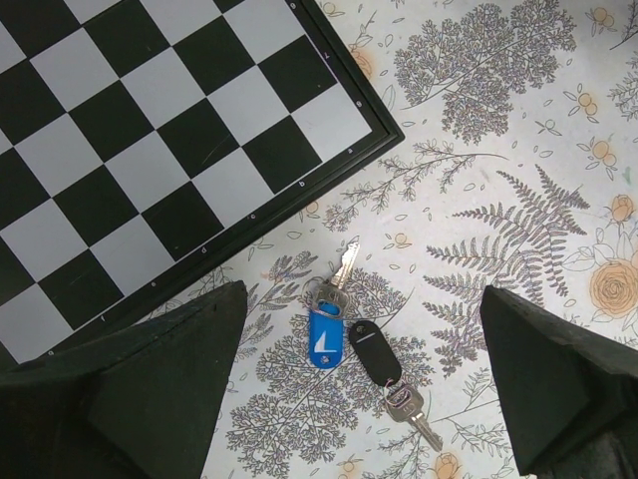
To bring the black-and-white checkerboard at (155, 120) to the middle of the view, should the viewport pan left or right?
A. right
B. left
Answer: B
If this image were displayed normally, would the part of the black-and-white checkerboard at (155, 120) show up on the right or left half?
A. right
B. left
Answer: B
